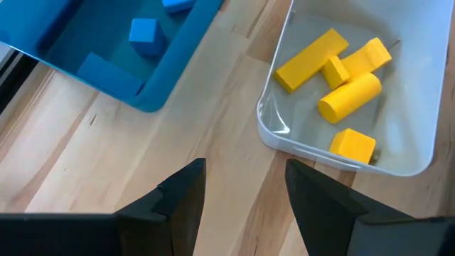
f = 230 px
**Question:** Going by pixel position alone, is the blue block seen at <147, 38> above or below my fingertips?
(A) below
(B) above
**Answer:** B

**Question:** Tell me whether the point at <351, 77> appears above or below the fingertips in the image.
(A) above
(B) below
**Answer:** A

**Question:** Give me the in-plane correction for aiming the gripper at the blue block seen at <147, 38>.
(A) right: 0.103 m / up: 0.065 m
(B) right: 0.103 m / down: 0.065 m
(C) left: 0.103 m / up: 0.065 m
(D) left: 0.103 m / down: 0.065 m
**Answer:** C

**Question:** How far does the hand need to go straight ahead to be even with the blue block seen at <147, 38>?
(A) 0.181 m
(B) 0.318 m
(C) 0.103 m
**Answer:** A

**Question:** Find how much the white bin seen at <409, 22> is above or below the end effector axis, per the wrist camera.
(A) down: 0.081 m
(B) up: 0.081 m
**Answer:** B

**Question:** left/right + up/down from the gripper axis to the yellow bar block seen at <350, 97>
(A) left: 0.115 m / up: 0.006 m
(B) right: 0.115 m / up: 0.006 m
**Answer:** B

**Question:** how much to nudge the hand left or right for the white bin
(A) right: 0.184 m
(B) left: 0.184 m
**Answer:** A

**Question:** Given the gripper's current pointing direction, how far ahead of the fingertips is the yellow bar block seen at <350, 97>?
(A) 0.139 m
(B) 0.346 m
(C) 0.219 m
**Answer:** A

